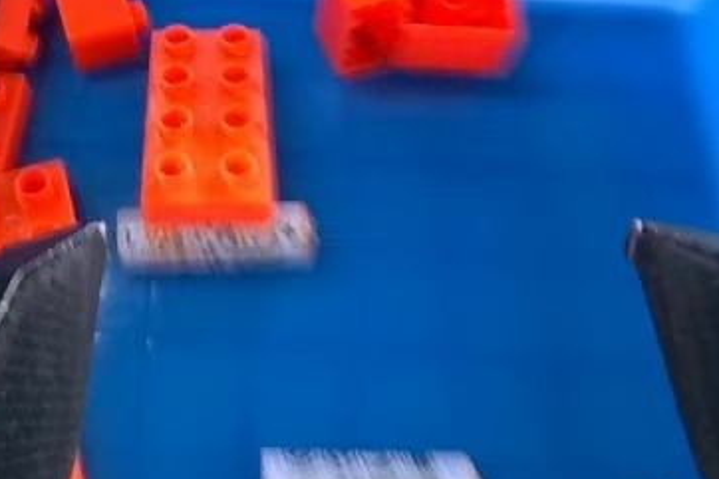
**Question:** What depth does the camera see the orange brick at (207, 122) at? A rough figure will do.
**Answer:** 20 cm

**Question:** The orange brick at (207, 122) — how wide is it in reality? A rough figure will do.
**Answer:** 3 cm

